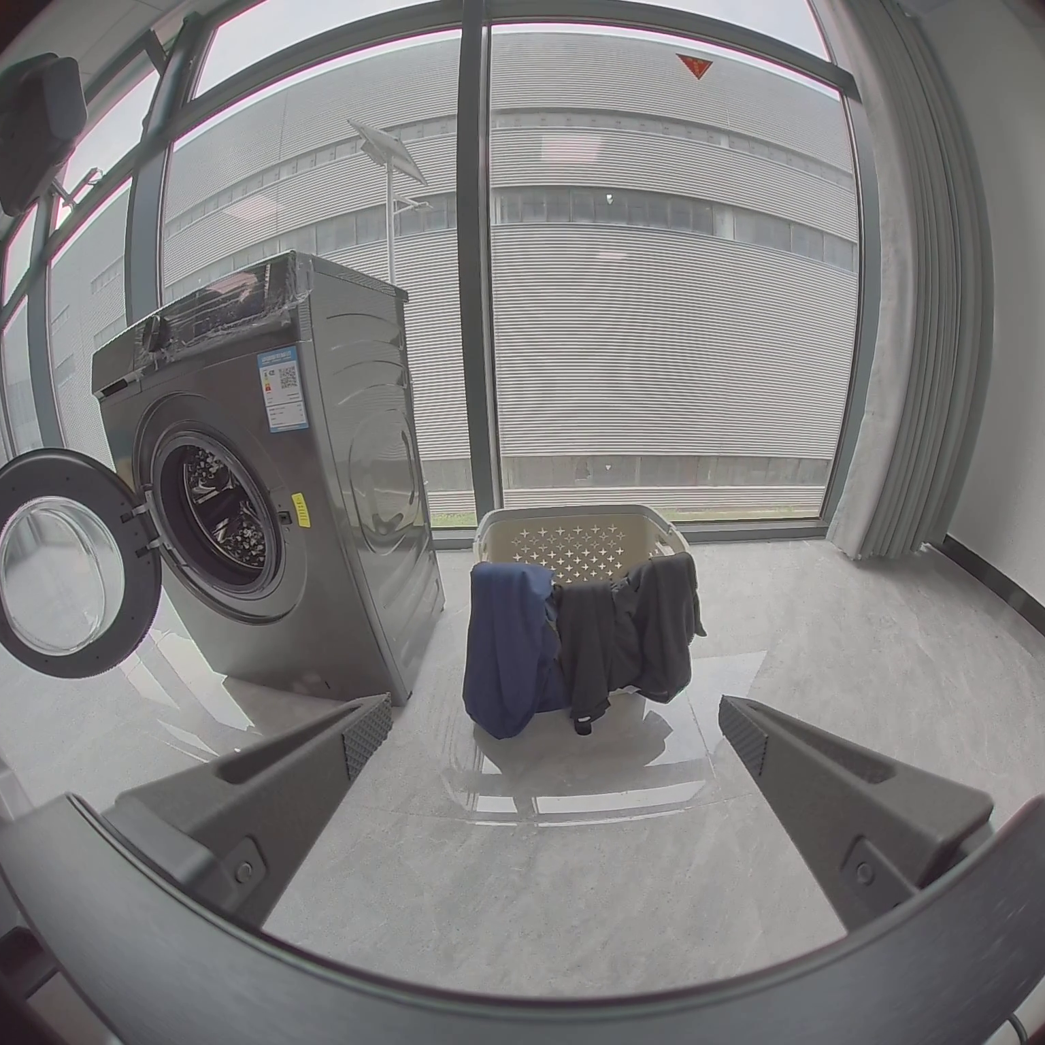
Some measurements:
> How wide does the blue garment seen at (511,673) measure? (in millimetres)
approximately 152 mm
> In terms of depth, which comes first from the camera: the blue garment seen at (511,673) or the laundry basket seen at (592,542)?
the blue garment
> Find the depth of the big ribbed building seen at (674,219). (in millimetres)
approximately 894 mm
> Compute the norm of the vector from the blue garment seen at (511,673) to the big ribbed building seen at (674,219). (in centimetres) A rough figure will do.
approximately 137 cm
